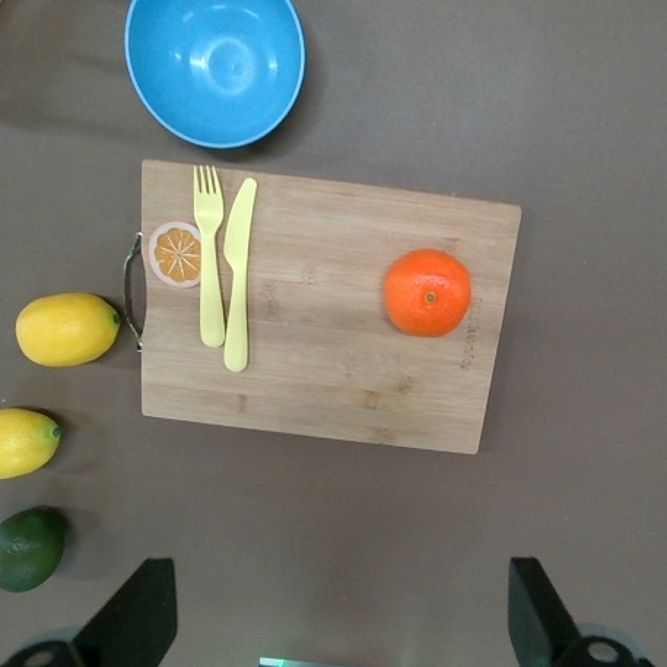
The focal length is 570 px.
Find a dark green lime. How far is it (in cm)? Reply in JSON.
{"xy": [27, 549], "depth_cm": 54.0}
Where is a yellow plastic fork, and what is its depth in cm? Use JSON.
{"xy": [209, 253], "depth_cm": 49.5}
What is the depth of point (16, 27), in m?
0.463
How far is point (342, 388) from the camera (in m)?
0.537
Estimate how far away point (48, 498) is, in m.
0.585
